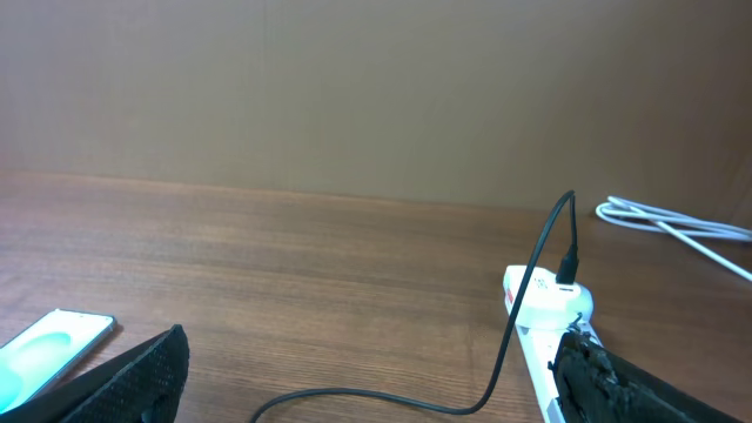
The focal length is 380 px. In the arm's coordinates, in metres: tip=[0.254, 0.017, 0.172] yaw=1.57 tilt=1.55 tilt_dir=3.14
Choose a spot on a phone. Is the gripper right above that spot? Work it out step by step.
Phone: pixel (42, 353)
Going straight down, the gripper lands: below the image
Error right in the image: about -0.261 m
Error up in the image: about 0.156 m
Image right, in the arm's axes = (cos(yaw), sin(yaw)) = (cos(1.57), sin(1.57)) = (0.001, 1.000)
Image up, in the arm's axes = (-sin(yaw), cos(yaw)) = (-1.000, 0.001)
Move = error right * image right + error up * image up = -0.261 * (0.001, 1.000) + 0.156 * (-1.000, 0.001) = (-0.156, -0.261) m
Goal = tip + move = (0.254, 0.017) + (-0.156, -0.261) = (0.098, -0.244) m
Length of the move = sqrt((-0.156)^2 + (-0.261)^2) = 0.304 m
Lined up (within 0.02 m)? 0.304 >= 0.02, so no
